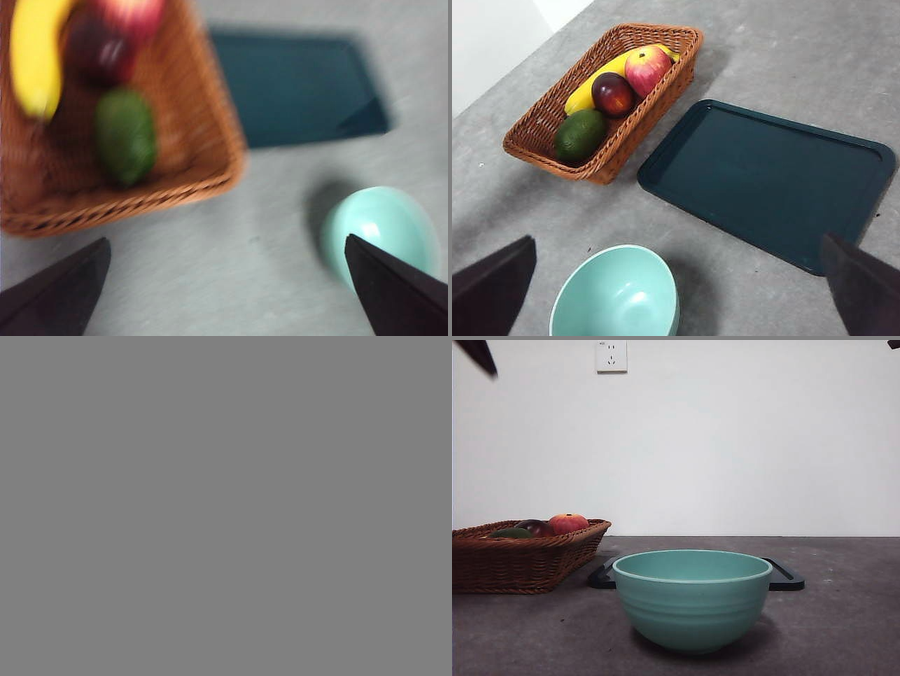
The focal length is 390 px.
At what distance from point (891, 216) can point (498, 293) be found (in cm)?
36.7

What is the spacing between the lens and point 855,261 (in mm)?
102

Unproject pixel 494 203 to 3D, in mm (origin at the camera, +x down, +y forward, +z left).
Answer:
(51, 568, 261)

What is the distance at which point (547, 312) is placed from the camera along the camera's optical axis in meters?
0.431

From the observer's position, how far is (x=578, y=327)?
366 millimetres

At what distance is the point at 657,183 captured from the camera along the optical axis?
488 millimetres

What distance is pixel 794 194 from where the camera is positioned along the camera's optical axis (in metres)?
0.414

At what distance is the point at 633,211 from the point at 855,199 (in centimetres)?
24.7

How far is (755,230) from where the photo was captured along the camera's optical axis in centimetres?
40.4

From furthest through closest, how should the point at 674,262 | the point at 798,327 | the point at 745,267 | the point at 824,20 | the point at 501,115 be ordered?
the point at 501,115
the point at 824,20
the point at 674,262
the point at 745,267
the point at 798,327

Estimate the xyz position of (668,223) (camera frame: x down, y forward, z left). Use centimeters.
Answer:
(6.3, 44.9, 0.8)

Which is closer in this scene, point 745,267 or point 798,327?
point 798,327

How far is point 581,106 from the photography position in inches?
22.63

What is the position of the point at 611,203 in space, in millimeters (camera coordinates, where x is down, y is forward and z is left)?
(45, 496, 82)

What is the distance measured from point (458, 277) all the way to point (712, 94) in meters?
0.497

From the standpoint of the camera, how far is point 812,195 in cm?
40.7

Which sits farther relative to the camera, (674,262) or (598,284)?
(674,262)

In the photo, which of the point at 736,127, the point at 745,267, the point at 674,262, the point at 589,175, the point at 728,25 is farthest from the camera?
the point at 728,25

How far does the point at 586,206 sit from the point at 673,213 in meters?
0.124

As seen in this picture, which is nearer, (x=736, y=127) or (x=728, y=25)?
(x=736, y=127)

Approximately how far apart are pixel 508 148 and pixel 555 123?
3.50 inches

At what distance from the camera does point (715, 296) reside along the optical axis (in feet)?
1.249

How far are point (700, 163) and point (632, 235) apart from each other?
0.397 feet
